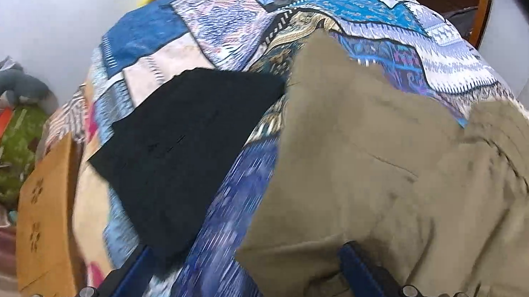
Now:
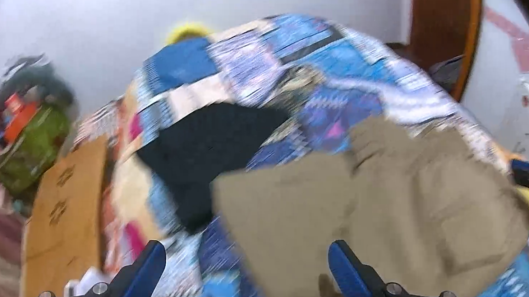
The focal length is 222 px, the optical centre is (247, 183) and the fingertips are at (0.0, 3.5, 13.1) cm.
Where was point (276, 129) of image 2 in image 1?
[268, 111]
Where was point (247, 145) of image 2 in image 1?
[226, 138]
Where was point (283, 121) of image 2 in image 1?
[277, 96]
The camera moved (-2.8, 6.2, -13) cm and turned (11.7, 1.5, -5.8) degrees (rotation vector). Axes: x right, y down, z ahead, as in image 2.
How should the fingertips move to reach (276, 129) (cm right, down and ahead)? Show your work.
In image 1: (268, 111)
Lens distortion: small
Without the rotation = (268, 111) rotated by (-11.7, -1.5, 5.8) degrees = (266, 161)
Disparity in y = 161 - 129 = 32 px
Pixels from centre = 161 - 183 = -22 px
Depth = (focal length * move down - pixels from centre * move ahead) / disparity = (222 * 6.2 - (-22) * (-13)) / 32 = (1376.4 - 286) / 32 = 1090.4 / 32 = 34.1 cm
Right of the camera ~ 4.7 cm
Down from the camera ~ -8.5 cm
From the fingertips = (right, down, depth) - fingertips = (4.7, -8.5, 34.1) - (0.0, 3.5, 13.1) = (4.7, -12.0, 21.0) cm
Is that point where the fingertips would close? no
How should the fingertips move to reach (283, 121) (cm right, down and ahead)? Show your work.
In image 1: (277, 96)
Lens distortion: small
Without the rotation = (277, 96) rotated by (-11.7, -1.5, 5.8) degrees = (276, 148)
Disparity in y = 148 - 121 = 27 px
Pixels from centre = 148 - 183 = -35 px
Depth = (focal length * move down - pixels from centre * move ahead) / disparity = (222 * 6.2 - (-35) * (-13)) / 27 = (1376.4 - 455) / 27 = 921.4 / 27 = 34.1 cm
Right of the camera ~ 5.8 cm
Down from the camera ~ -9.8 cm
From the fingertips = (right, down, depth) - fingertips = (5.8, -9.8, 34.1) - (0.0, 3.5, 13.1) = (5.8, -13.3, 21.0) cm
Is that point where the fingertips would close? no
